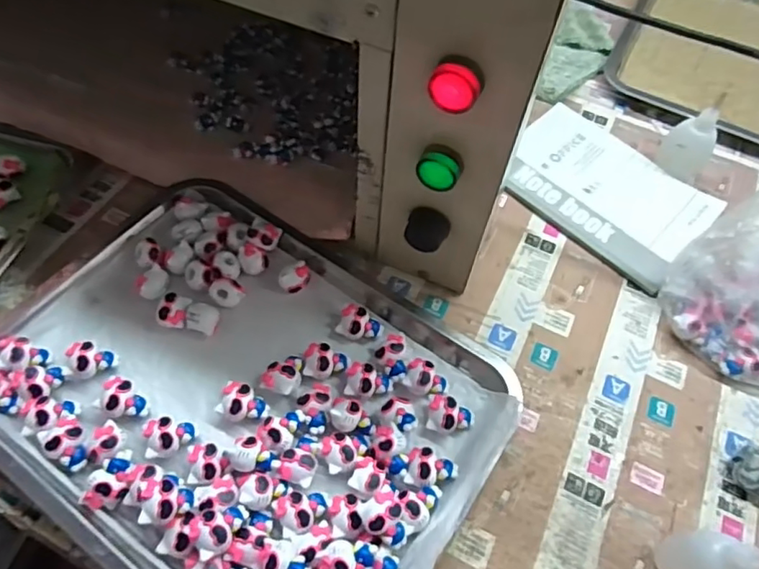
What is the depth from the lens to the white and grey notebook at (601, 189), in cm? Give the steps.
Edge pixels: (524, 131), (686, 246)
Real span parallel to the image plane ≈ 19.5 cm
Span in the image = √((686 − 524)² + (246 − 131)²) = 199 px
Focal length ≈ 580 px
Distance = focal length × real span / span in the image = 580 × 19.5 / 199 = 56.8 cm
